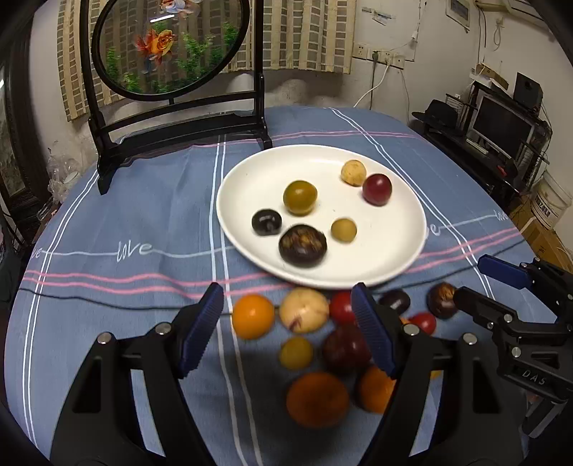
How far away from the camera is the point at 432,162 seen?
375mm

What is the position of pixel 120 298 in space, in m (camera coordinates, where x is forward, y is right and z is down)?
(0.177, -0.177, 0.075)

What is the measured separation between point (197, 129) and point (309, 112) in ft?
1.004

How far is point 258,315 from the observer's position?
0.516 ft

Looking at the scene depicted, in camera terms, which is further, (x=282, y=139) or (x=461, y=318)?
(x=282, y=139)

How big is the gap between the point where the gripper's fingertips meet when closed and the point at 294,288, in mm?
73

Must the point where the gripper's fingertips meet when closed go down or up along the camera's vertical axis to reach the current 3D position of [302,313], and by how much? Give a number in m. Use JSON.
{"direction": "down", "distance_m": 0.032}

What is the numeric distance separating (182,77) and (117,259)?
1.069 ft

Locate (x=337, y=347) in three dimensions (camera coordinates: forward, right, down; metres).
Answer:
(0.138, 0.037, 0.087)

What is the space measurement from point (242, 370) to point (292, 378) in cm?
4.0

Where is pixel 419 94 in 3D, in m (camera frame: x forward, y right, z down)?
(0.985, 0.827, -0.821)

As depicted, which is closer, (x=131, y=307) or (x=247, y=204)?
(x=131, y=307)

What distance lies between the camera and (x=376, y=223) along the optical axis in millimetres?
261

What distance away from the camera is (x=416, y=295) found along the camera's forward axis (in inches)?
7.52

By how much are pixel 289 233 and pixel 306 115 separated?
42.6cm

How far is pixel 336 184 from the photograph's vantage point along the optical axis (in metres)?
0.316

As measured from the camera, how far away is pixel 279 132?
0.440 metres

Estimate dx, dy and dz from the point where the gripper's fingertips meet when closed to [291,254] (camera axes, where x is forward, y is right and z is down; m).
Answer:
(0.071, 0.006, -0.010)

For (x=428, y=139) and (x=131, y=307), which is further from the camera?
(x=428, y=139)

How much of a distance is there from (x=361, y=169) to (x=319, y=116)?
0.964 ft

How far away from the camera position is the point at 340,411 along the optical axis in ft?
0.340

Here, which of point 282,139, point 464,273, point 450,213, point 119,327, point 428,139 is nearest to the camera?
point 119,327

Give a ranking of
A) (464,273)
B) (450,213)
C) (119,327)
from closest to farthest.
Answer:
(119,327) → (464,273) → (450,213)

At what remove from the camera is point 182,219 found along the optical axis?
259mm

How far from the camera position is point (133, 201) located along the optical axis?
28.6 cm

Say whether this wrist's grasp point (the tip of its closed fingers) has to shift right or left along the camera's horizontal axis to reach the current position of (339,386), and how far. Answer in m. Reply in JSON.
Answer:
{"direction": "right", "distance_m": 0.037}

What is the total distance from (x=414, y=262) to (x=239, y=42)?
43.9cm
